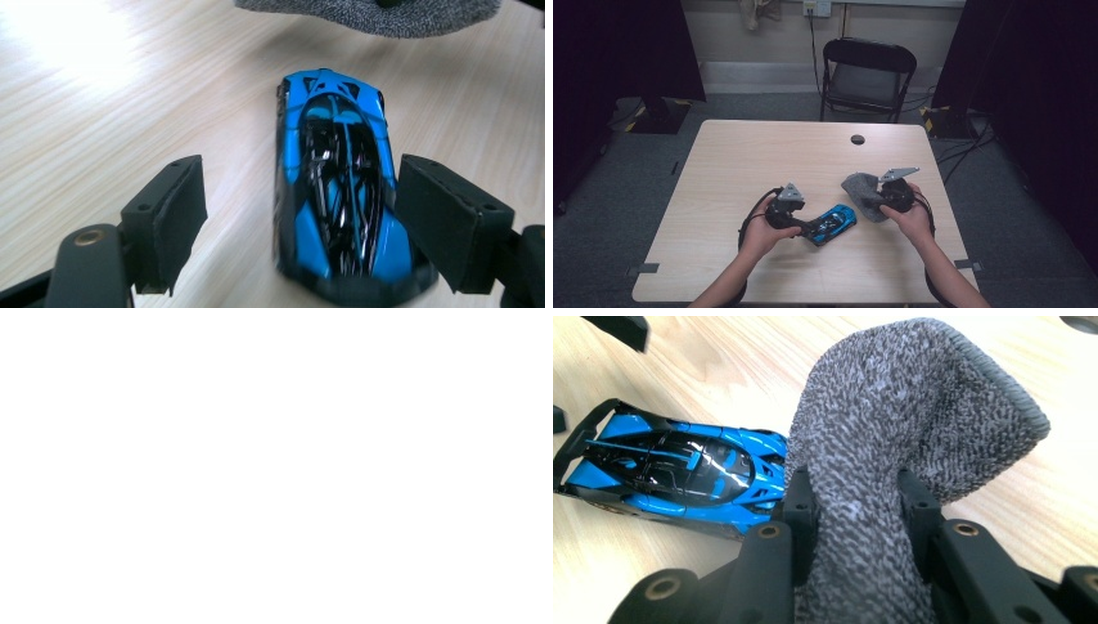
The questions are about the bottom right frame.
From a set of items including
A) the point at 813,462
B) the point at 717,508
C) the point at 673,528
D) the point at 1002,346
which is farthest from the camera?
the point at 1002,346

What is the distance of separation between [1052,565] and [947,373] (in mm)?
129

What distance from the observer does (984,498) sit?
170 mm

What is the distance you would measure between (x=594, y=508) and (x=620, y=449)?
51 mm

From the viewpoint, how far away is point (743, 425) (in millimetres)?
208

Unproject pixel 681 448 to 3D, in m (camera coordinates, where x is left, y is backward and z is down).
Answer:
(0.084, -0.161, -0.012)

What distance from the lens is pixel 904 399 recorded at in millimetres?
93

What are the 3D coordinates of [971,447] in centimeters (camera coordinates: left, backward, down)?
(-5.3, -10.1, -0.8)

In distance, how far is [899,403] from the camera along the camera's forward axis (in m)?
0.092

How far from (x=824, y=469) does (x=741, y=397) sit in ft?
0.527

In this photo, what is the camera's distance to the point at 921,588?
7.1 cm

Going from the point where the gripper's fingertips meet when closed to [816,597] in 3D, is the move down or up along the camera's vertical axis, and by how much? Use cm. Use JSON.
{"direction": "down", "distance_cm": 2.6}

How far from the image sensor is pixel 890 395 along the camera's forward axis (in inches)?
3.63

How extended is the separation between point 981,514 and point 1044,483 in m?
0.047

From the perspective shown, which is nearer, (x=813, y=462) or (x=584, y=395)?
(x=813, y=462)

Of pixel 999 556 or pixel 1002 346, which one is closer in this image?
pixel 999 556

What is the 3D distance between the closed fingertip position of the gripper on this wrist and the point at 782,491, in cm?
5.7

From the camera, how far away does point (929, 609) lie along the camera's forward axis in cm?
6.9

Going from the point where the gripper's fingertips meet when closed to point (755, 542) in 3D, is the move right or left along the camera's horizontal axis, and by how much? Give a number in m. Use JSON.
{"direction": "left", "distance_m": 0.025}

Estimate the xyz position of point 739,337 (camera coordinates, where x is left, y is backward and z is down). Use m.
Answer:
(0.079, -0.257, -0.123)

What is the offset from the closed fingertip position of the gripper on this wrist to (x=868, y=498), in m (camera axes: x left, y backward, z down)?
(-0.003, 0.034, 0.002)

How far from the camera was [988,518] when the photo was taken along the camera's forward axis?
0.538ft

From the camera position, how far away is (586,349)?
0.264m

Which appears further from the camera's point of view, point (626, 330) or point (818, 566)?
point (626, 330)

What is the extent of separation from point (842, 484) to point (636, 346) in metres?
0.182

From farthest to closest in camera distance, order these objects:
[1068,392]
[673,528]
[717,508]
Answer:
1. [1068,392]
2. [673,528]
3. [717,508]

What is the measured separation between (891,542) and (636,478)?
15.3cm
